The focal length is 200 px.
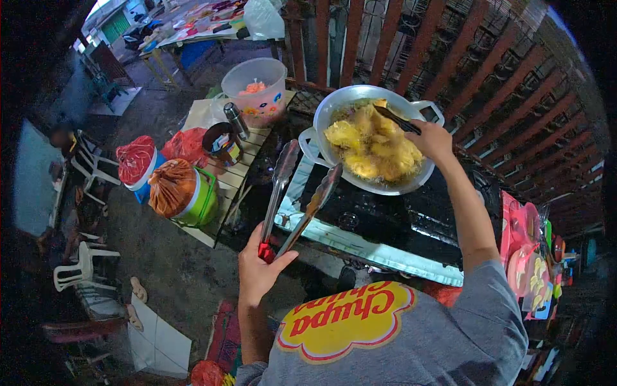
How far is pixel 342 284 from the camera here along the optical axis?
3.898ft

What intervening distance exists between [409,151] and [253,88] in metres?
0.829

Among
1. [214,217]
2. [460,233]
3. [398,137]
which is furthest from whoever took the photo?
[214,217]

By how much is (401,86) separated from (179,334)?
2514 millimetres

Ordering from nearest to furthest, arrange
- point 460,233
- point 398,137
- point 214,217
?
point 460,233
point 398,137
point 214,217

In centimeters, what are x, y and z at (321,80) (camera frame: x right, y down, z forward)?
(3.5, -80.2, 114.7)

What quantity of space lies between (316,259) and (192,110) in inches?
48.20

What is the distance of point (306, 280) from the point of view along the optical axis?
1190mm

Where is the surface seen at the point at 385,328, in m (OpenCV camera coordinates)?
(0.086, 0.158, 0.196)

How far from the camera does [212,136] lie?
2.705ft

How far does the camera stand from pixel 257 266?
0.288m

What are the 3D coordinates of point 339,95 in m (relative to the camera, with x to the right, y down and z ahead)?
(0.065, -0.284, 0.483)

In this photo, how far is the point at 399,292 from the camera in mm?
253

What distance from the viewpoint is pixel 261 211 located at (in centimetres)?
128.6

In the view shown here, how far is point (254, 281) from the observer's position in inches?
11.16

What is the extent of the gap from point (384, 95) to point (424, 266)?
54.8 centimetres

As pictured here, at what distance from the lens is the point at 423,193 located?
49.5cm

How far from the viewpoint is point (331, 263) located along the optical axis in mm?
1243

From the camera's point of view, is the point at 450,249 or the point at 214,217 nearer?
the point at 450,249

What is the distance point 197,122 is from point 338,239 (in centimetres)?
100.2

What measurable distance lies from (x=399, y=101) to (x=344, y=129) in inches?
7.90
